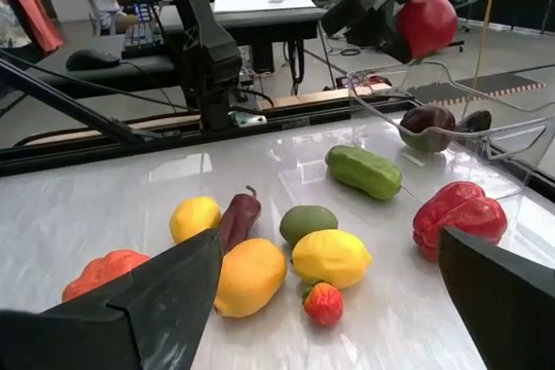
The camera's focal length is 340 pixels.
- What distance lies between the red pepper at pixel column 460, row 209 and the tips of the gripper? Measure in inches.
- 9.3in
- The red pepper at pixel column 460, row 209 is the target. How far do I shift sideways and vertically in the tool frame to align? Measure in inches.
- right 5.4in, then down 2.7in
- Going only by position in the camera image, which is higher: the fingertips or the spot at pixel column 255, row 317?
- the fingertips
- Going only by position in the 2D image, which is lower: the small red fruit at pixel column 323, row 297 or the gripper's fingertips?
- the small red fruit at pixel column 323, row 297
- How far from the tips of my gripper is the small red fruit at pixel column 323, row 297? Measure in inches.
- 6.8in
